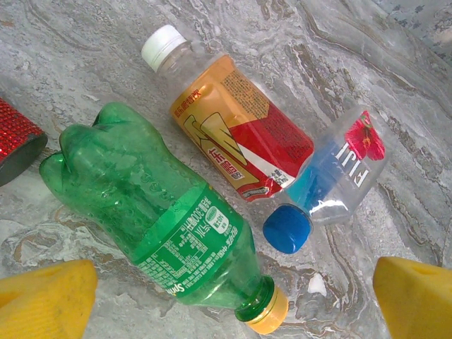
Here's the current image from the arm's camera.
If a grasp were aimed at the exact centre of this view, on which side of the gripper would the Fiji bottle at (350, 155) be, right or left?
right

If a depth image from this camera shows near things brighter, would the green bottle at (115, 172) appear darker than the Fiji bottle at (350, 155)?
no

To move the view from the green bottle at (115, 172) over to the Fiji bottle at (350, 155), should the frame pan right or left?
right

